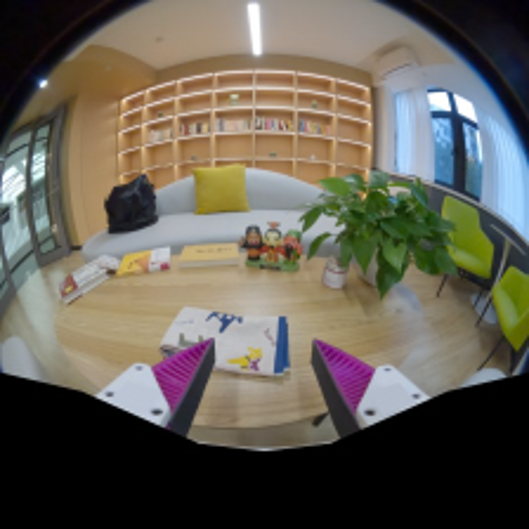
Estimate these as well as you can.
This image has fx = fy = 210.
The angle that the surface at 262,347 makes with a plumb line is 89°.
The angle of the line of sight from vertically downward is 61°.
